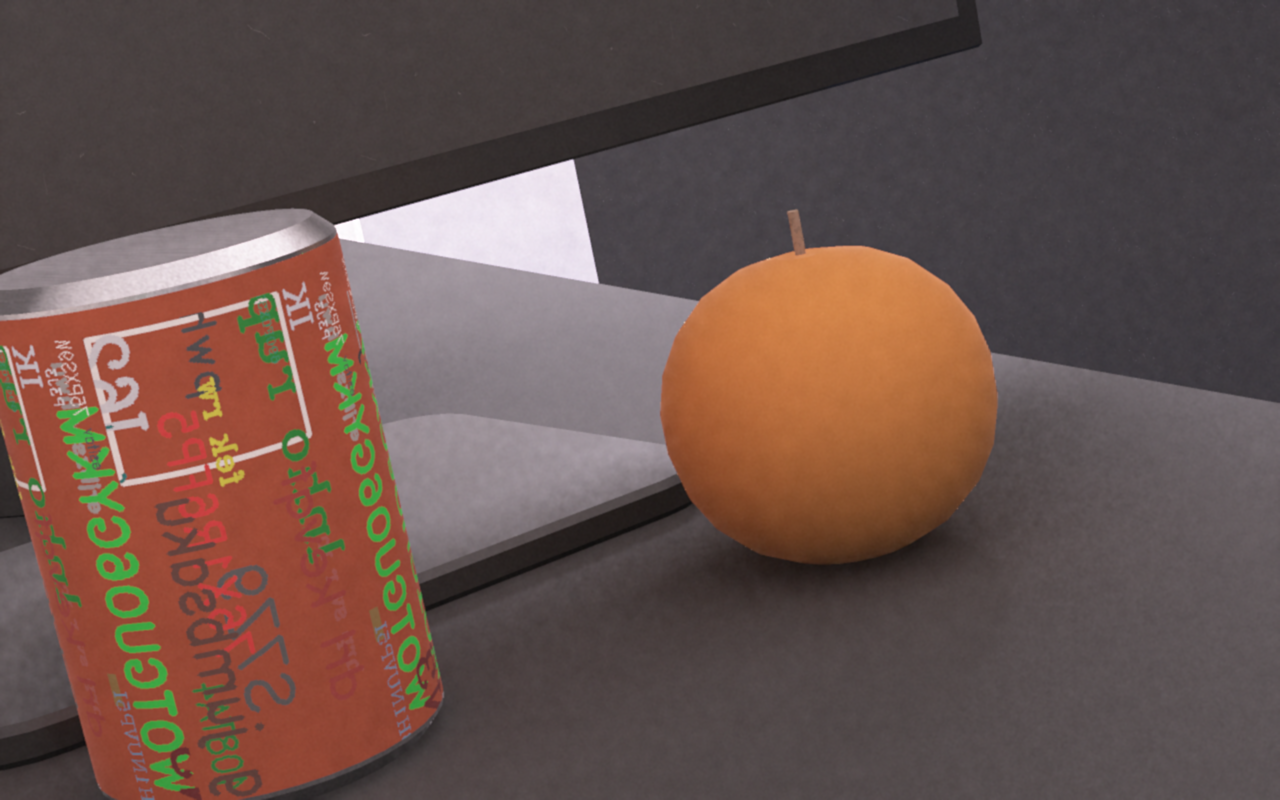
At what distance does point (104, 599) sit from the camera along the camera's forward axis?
429 millimetres

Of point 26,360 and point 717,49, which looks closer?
point 26,360

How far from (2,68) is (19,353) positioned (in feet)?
0.526

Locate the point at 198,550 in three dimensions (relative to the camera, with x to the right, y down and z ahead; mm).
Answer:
(-84, 29, 423)

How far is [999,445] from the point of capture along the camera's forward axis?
1.938ft

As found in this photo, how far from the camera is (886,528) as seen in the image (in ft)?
1.623

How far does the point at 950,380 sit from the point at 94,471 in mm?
186

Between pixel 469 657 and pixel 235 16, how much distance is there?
7.66 inches

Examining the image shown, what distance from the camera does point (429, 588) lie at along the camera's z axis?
1.788 feet

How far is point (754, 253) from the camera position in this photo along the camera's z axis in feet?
4.783

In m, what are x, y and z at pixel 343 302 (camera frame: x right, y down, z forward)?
(-0.059, -0.019, 0.443)

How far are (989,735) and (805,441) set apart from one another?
0.321 ft

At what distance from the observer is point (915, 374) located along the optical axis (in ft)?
1.590

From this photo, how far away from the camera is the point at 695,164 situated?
150.1cm

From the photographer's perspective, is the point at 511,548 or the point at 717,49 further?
the point at 717,49

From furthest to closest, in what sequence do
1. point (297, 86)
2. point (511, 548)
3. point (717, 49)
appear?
point (717, 49) → point (297, 86) → point (511, 548)

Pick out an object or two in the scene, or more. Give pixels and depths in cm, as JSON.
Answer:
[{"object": "can", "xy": [216, 510], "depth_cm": 42.2}]

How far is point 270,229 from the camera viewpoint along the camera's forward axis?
0.436 meters
